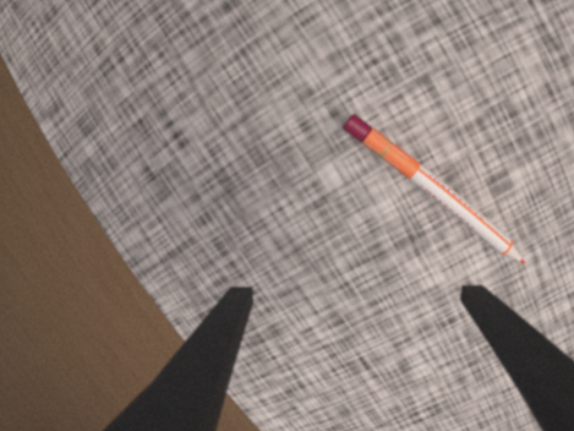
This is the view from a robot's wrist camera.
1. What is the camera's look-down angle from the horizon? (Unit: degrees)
70 degrees.
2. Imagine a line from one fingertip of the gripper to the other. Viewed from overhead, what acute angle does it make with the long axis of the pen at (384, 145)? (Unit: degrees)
35 degrees.
